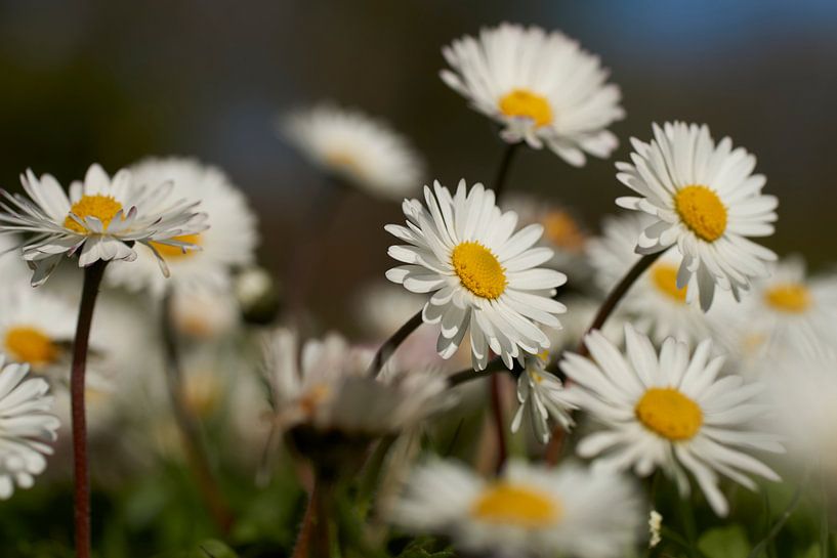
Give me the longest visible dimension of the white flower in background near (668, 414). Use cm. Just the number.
2.3
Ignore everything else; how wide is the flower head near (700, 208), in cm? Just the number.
1.9
